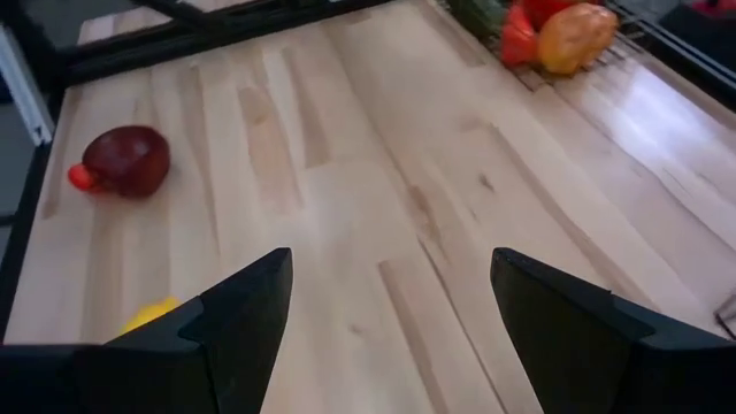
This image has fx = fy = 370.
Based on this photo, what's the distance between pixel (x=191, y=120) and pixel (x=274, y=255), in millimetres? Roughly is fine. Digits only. 423
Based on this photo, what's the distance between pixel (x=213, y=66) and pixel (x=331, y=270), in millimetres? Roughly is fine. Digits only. 369
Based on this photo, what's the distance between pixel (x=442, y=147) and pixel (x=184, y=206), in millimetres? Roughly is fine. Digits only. 273
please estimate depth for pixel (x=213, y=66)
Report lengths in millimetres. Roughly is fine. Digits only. 522
